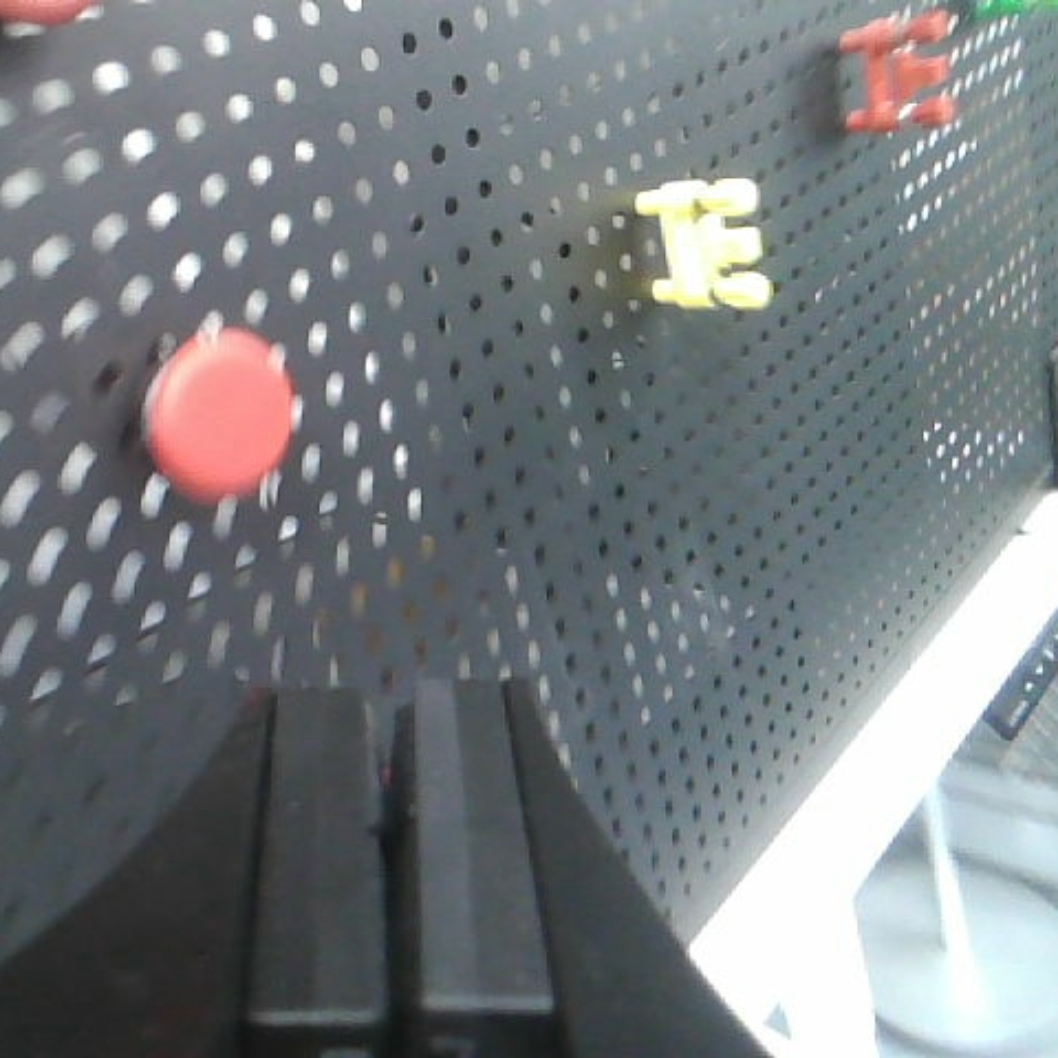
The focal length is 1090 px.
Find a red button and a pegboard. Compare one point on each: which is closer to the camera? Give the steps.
Red button: at (221, 397), depth ≈ 26.3 cm
Pegboard: at (697, 523), depth ≈ 45.2 cm
Depths: 26.3 < 45.2
Answer: red button
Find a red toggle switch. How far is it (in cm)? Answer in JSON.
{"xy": [898, 71], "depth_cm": 47.0}
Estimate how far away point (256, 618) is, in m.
0.314
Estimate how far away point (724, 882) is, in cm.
50.1
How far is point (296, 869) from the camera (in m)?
0.080
